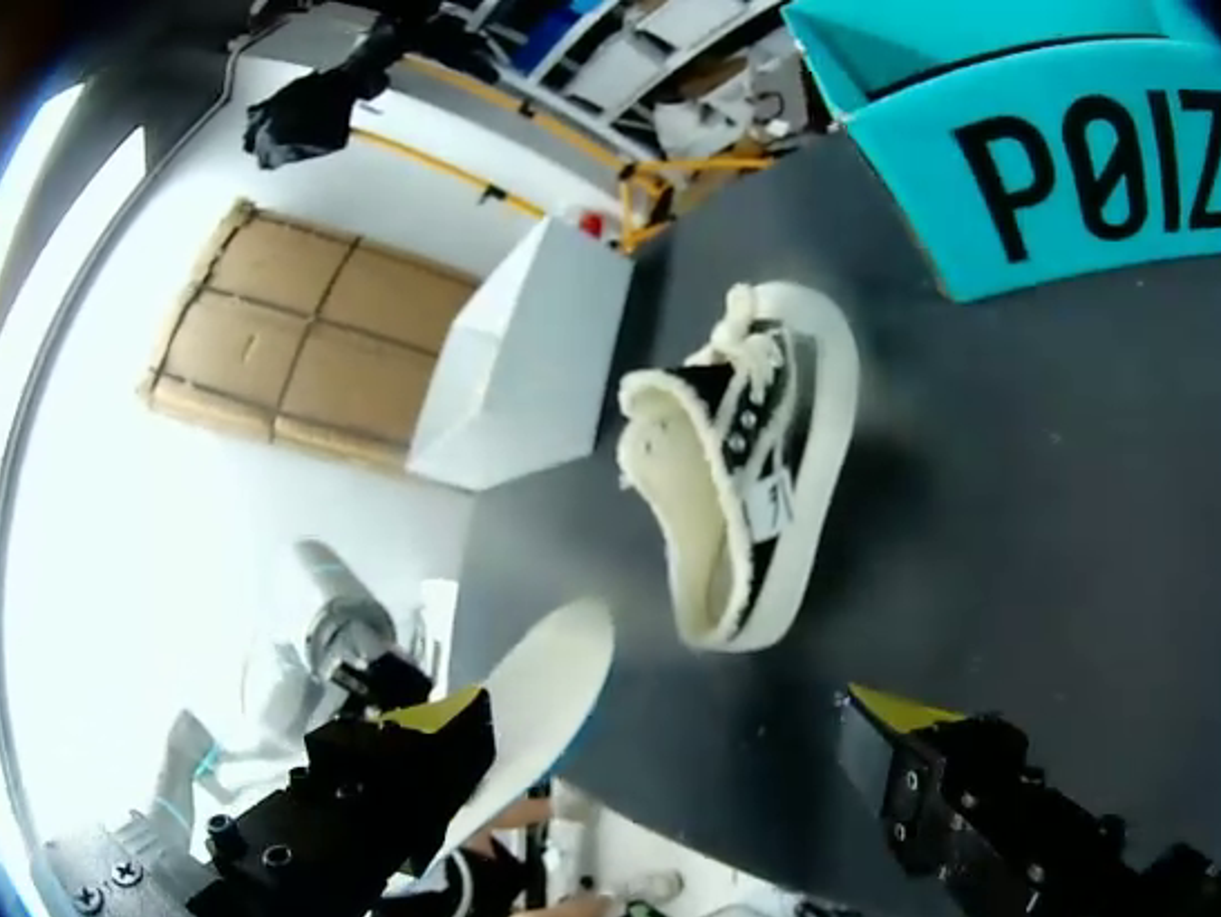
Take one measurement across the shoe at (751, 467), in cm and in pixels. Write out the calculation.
Real size ≈ 14.1 cm
Edges: (620, 467), (841, 467)
Size in the image = 841 - 620 = 221 px
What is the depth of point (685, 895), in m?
1.101
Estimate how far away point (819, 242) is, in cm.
34.2
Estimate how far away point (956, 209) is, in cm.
17.1
